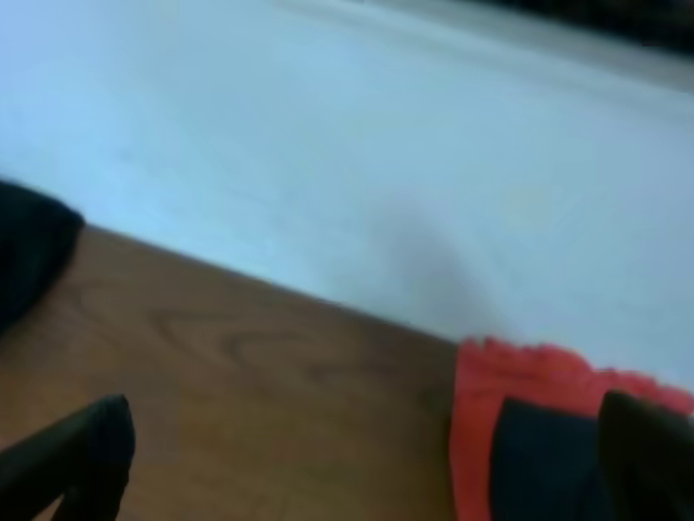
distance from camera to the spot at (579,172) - 16.1 inches
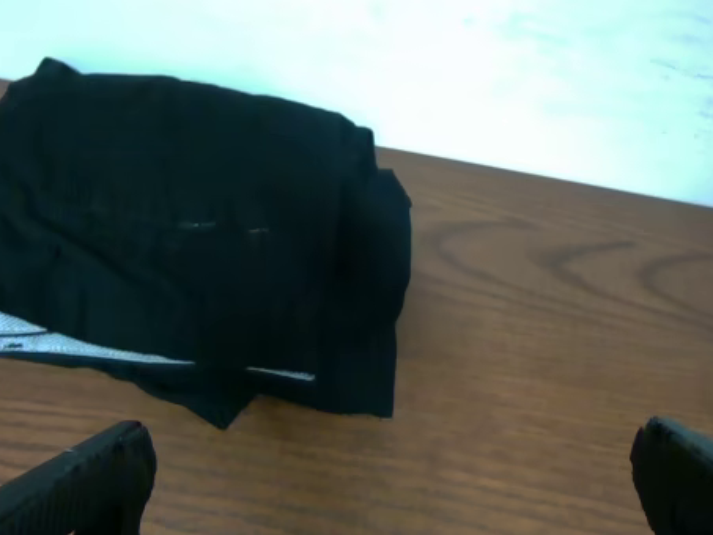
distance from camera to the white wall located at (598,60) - 15.3 inches
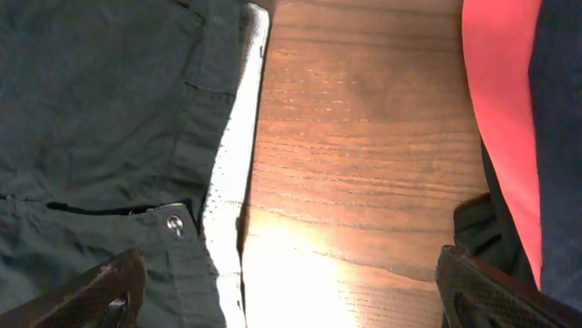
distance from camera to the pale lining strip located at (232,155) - 10.3 inches
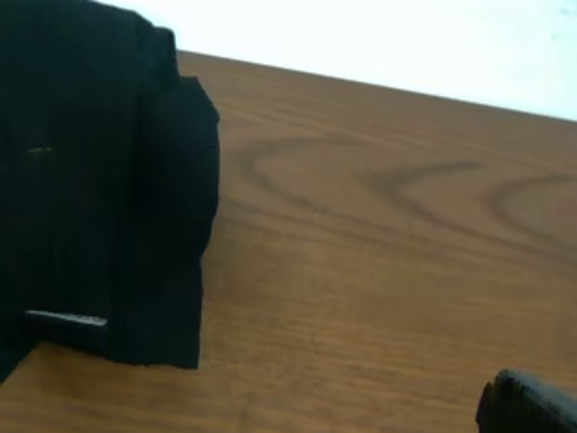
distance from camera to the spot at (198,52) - 18.9 inches
